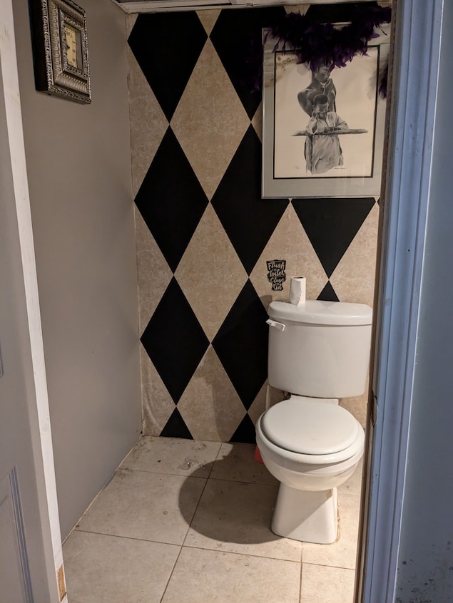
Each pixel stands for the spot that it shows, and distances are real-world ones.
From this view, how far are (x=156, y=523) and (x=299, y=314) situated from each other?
1032 mm

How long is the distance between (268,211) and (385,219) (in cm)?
149

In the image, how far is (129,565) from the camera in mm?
1731

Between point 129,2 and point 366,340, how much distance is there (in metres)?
1.73

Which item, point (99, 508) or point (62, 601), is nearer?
point (62, 601)

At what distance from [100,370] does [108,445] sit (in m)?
0.38

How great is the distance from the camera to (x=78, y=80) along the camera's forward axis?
66.2 inches

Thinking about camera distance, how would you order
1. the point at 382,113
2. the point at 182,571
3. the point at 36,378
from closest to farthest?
the point at 36,378 → the point at 182,571 → the point at 382,113

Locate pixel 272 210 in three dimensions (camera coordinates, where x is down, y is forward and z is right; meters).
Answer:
(-0.42, 2.21, 0.21)

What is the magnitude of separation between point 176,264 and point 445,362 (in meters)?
1.71

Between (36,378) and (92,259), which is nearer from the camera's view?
(36,378)

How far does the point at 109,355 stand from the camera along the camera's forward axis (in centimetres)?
212

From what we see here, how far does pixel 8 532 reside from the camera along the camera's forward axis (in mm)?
1087

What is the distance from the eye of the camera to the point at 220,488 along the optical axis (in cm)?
215

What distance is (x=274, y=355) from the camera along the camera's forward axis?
2.15 m

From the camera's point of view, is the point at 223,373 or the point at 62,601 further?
the point at 223,373

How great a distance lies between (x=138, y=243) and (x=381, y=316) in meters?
1.76

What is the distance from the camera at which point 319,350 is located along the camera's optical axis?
2029 millimetres

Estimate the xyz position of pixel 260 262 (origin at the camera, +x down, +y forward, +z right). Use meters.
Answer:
(-0.18, 2.27, 0.16)

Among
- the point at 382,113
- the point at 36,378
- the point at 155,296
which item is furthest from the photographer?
the point at 155,296

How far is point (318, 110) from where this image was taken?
206 centimetres

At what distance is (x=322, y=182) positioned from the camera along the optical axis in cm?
213

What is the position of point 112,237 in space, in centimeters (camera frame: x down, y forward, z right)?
(-28, 210, -50)
